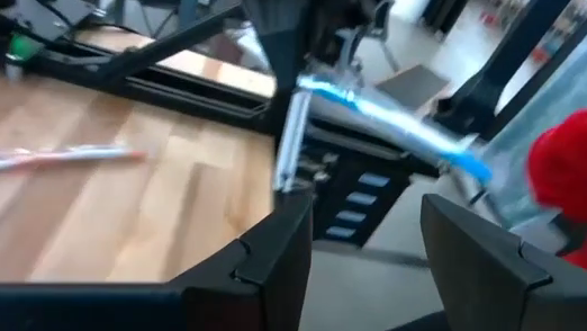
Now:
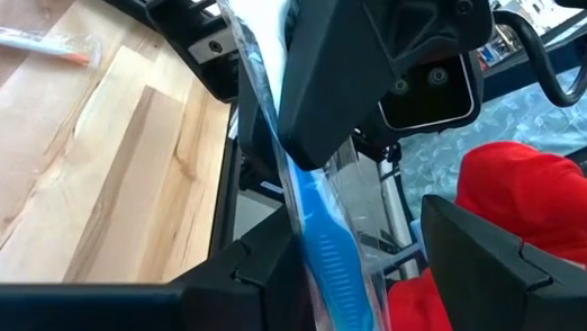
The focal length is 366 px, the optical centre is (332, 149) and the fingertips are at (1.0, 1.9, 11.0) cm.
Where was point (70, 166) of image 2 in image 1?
[139, 240]
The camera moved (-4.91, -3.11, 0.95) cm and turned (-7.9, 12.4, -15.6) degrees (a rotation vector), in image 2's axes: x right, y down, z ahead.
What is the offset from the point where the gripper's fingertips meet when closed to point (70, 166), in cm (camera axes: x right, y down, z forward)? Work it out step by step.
In image 1: (139, 240)
Lens distortion: small
Corrected for the turn = (139, 240) rotated by (7.9, -12.4, 15.6) degrees = (14, 124)
Shift in x = 14 − 70 = -56 px
Pixels from centre = 14 − 332 = -318 px
Depth = (focal length × move right − pixels from centre × move ahead) ÷ shift = (366 × (-4.91) − (-318) × 0.95) ÷ (-56) = (-1797.06 − (-302.1)) ÷ (-56) = -1494.96 ÷ (-56) = 26.7 cm
Right of the camera ≈ -19.4 cm
Down from the camera ≈ 1.3 cm
Offset = (right, down, depth) − fingertips = (-19.4, 1.3, 26.7) − (1.0, 1.9, 11.0) = (-20.4, -0.6, 15.7) cm
Would the fingertips close on that exact spot? no
